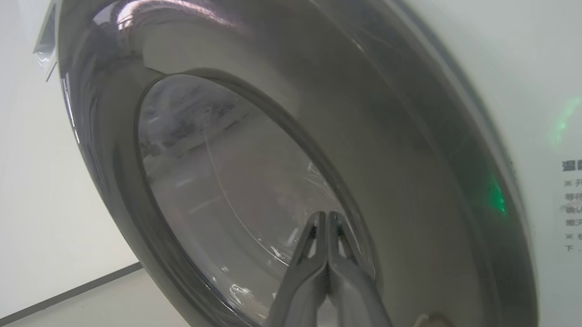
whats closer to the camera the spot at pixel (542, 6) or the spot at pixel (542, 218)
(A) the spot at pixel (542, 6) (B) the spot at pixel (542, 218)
A
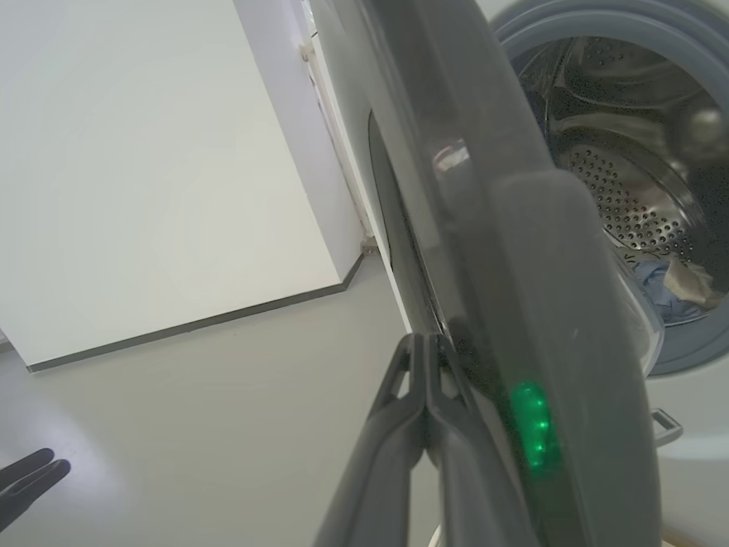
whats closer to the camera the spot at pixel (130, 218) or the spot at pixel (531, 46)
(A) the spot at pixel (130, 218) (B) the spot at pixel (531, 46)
B
